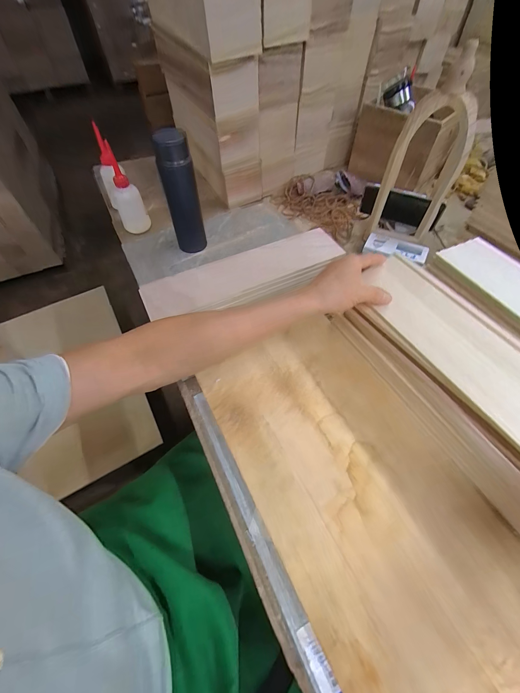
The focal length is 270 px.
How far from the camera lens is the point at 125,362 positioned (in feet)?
0.915

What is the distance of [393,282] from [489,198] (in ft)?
1.270

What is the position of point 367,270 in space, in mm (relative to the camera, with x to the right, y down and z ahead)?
(159, -113, 402)

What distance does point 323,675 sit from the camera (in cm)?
26.0

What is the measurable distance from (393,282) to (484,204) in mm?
386

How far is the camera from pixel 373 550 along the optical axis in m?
0.303

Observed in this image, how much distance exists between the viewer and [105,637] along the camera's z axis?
0.729 feet

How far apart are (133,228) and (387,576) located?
810 millimetres

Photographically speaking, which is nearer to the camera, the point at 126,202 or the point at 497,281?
the point at 497,281

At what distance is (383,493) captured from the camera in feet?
1.101

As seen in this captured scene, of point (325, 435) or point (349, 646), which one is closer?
point (349, 646)

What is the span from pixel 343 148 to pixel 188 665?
1.074 metres

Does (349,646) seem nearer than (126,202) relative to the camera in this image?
Yes

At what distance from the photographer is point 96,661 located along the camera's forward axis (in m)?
0.204

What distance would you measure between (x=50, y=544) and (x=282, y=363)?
332 mm

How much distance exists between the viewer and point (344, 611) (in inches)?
10.90

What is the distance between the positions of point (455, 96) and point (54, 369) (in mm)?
667

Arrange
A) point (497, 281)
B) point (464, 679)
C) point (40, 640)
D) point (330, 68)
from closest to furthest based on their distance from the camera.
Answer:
point (40, 640), point (464, 679), point (497, 281), point (330, 68)

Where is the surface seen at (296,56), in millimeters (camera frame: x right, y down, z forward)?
(73, -585, 545)

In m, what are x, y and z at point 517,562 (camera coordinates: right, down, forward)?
(0.285, 0.239, 0.299)

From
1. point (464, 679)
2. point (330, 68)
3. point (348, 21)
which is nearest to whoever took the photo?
point (464, 679)

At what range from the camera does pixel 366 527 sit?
1.037 ft

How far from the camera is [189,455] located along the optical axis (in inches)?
18.20
